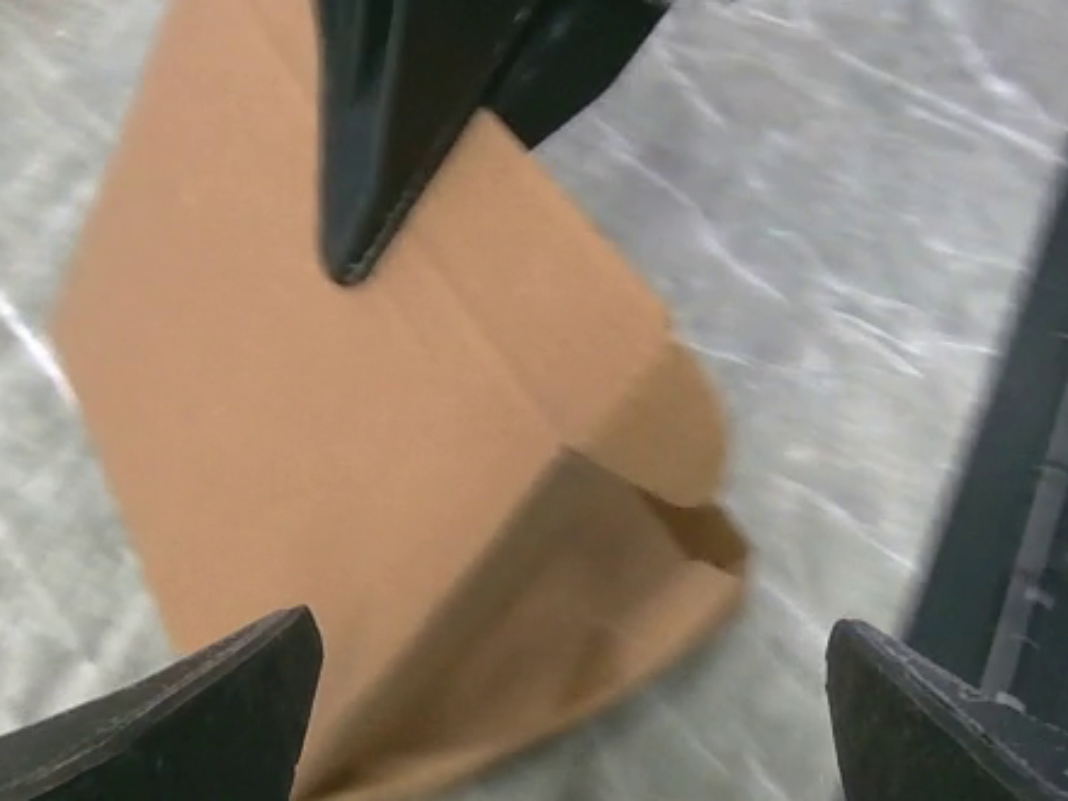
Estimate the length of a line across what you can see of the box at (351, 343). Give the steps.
Physical size ~ 21.4 cm
Edge pixels: (172, 5), (557, 732)
Size in the image = sqrt((557 - 172)**2 + (732 - 5)**2) = 823 px
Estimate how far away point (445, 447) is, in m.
0.183
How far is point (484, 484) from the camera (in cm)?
17.7
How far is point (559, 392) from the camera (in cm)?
16.4
